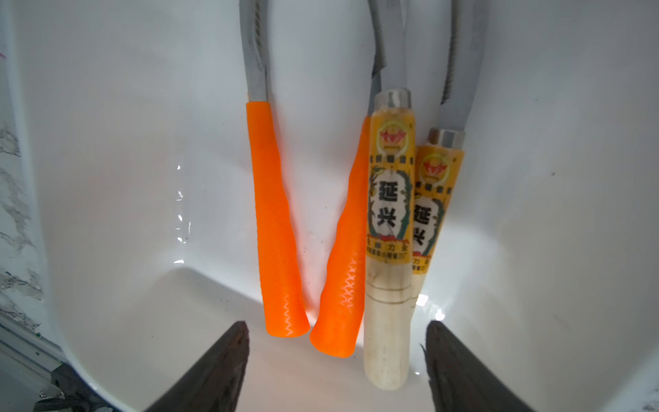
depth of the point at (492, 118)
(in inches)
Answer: 4.6 in.
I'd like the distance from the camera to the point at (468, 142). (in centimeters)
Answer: 12.2 cm or so.
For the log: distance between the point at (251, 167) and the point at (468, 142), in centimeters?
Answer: Straight line: 12.9 cm.
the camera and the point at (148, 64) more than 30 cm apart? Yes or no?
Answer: No
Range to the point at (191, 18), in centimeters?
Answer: 13.5 cm.
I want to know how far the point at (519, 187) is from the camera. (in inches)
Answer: The depth is 4.8 in.
